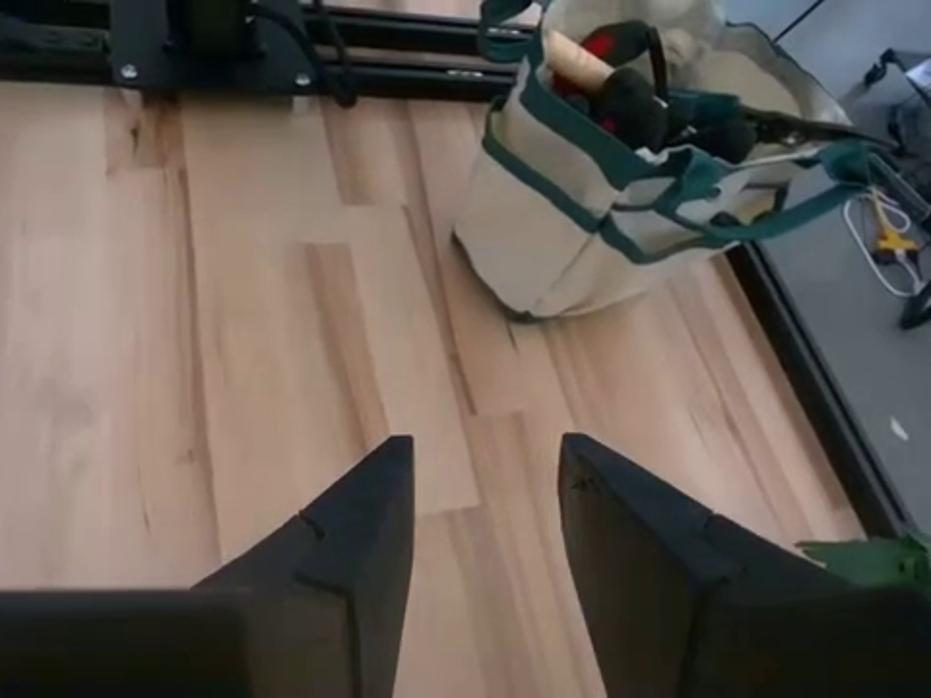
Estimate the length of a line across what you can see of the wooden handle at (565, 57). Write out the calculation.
Physical size ≈ 3.5 cm
Edges: (543, 43), (603, 82)
Size in pixels = √((603 - 543)² + (82 - 43)²) = 72 px
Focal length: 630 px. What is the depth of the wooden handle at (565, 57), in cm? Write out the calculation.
Distance = focal length · physical size / size in pixels = 630 · 3.5 / 72 = 30.6 cm
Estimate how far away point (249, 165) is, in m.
0.406
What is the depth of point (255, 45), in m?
0.415
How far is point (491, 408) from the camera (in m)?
0.370
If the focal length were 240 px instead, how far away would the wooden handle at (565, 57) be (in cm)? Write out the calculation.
Distance = focal length · physical size / size in pixels = 240 · 3.5 / 72 = 11.7 cm
